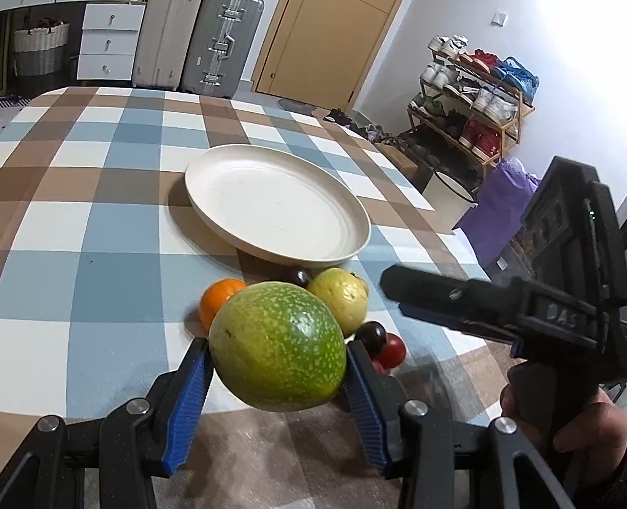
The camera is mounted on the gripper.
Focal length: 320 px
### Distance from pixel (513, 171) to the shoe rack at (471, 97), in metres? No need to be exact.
0.59 metres

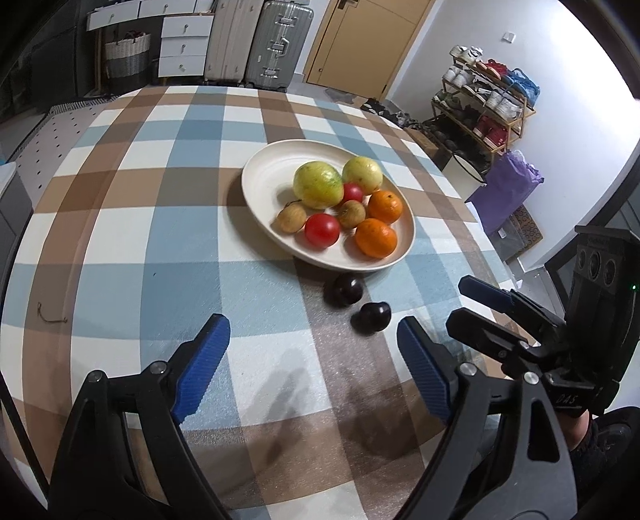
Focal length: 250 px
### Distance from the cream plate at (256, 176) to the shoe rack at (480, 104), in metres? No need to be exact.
2.23 metres

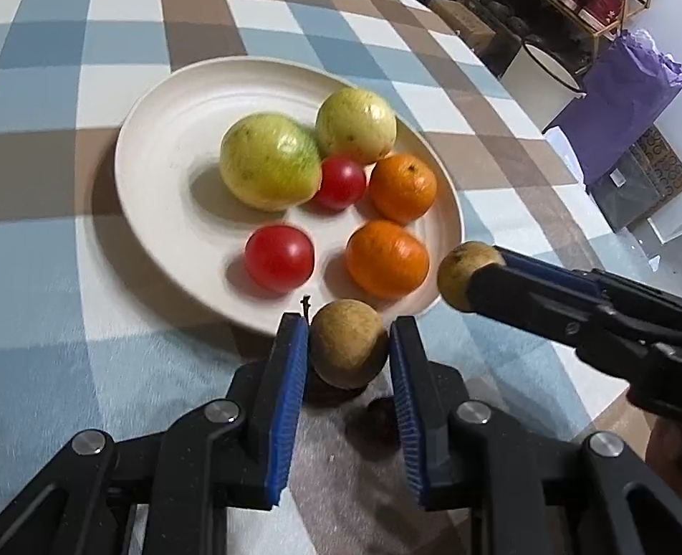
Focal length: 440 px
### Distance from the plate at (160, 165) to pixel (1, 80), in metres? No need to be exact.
0.18 metres

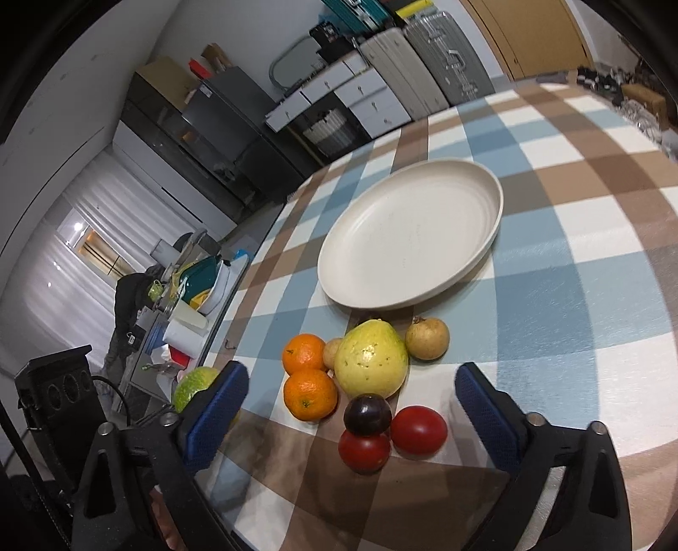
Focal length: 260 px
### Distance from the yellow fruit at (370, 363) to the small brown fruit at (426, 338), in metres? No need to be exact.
0.05 metres

